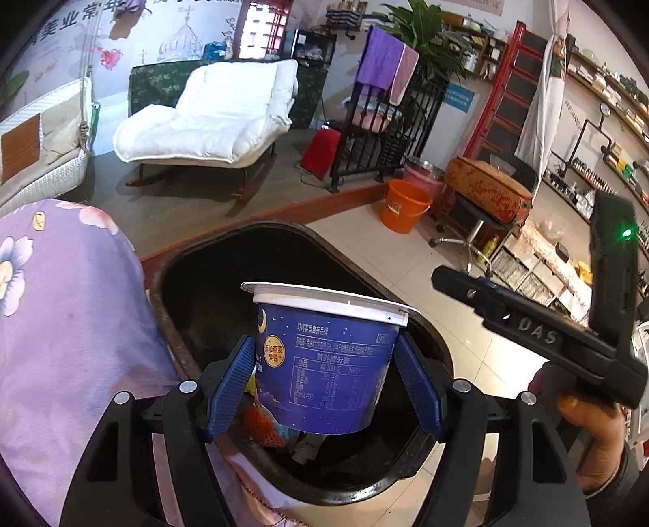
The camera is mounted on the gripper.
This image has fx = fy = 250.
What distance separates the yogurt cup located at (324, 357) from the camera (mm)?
90

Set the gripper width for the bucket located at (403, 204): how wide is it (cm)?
24.3

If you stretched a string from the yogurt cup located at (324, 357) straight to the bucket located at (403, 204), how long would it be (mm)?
1399

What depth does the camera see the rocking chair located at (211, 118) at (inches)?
42.0

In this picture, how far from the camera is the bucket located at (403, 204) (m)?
1.348

